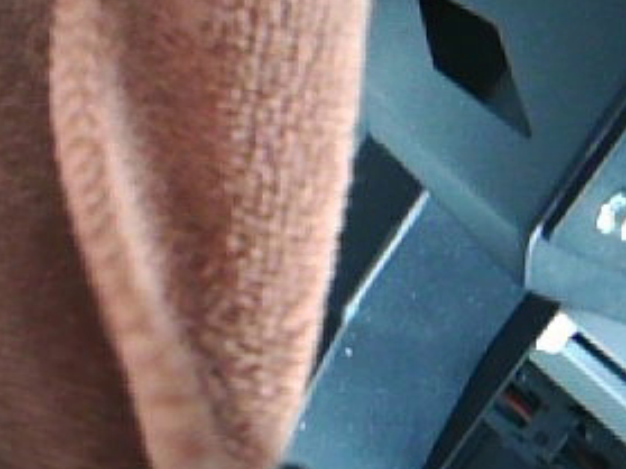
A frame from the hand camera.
What's the depth of the point at 606,434 in this frame?
=> 40.5 centimeters
So how far away from us is the point at 537,422 in this picture?
=> 42.1 centimeters
I want to know how far the point at 382,378 is from the camera.
=> 31.9 centimeters
Is distance camera to the point at 360,178 smaller than 20 centimeters? True or false?
=> false
Tell me whether the point at 571,75 is closer to the camera than the point at 384,384. True or false?
=> true
